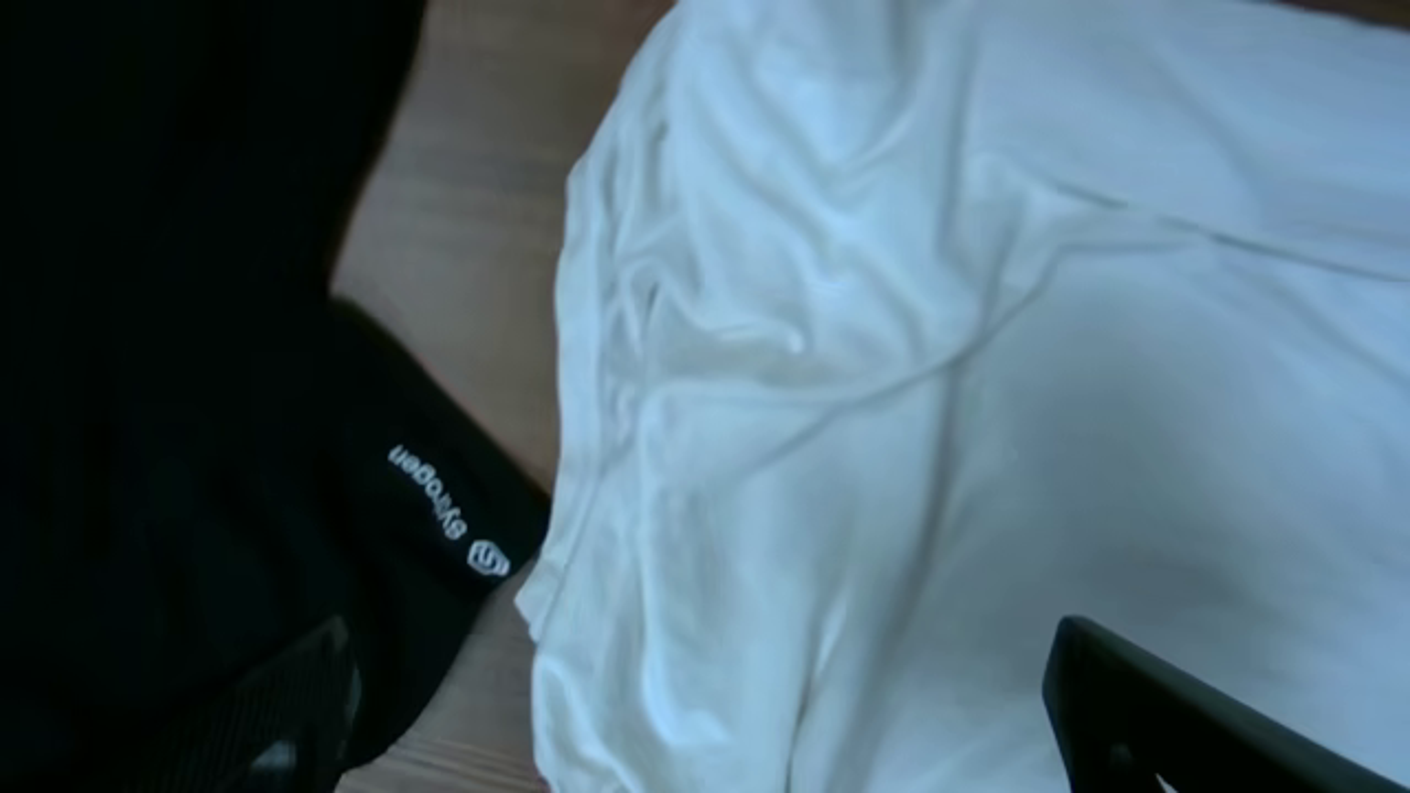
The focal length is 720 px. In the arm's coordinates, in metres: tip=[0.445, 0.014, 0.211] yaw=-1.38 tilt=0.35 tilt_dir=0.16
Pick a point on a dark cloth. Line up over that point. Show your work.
Dark cloth: pixel (217, 514)
Going straight down, the gripper lands at: (698, 423)
Gap right in the image: about -0.202 m
Gap up in the image: about -0.037 m
Image right, in the arm's axes = (cos(yaw), sin(yaw)) = (cos(-1.38), sin(-1.38)) = (0.190, -0.982)
Image up, in the arm's axes = (-sin(yaw), cos(yaw)) = (0.982, 0.190)
Move = gap right * image right + gap up * image up = -0.202 * (0.190, -0.982) + (-0.037) * (0.982, 0.190) = (-0.075, 0.191) m
Target = tip + move = (0.445, 0.014) + (-0.075, 0.191) = (0.370, 0.205) m
Length of the move = sqrt((-0.075)^2 + 0.191^2) = 0.205 m
Lined up to begin with (within 0.02 m)? 0.205 >= 0.02, so no
